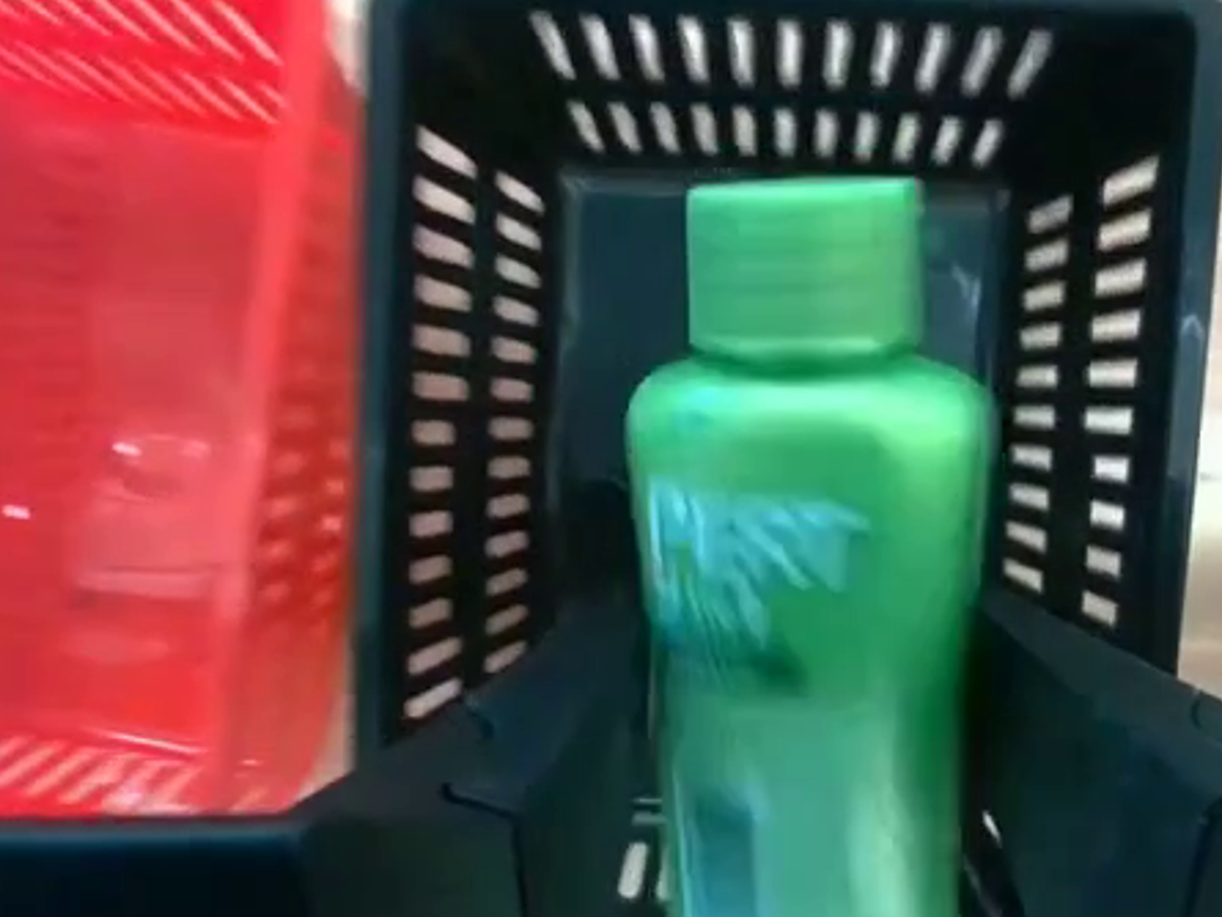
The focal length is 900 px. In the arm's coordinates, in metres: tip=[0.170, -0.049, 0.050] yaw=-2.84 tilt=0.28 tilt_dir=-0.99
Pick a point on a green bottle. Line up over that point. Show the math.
Green bottle: at (808, 435)
Where the gripper would land: (821, 633)
Gap right in the image ≈ -0.002 m
Gap up in the image ≈ 0.025 m
Image right, in the arm's axes = (cos(yaw), sin(yaw)) = (cos(-2.84), sin(-2.84)) = (-0.955, -0.297)
Image up, in the arm's axes = (-sin(yaw), cos(yaw)) = (0.297, -0.955)
Move = gap right · image right + gap up · image up = -0.002 · (-0.955, -0.297) + 0.025 · (0.297, -0.955) = (0.009, -0.023) m
New position = tip + move = (0.170, -0.049) + (0.009, -0.023) = (0.179, -0.072) m
Length of the move = √(0.009² + (-0.023)²) = 0.025 m
Lined up before the move (within 0.02 m)? 0.025 ≥ 0.02, so no
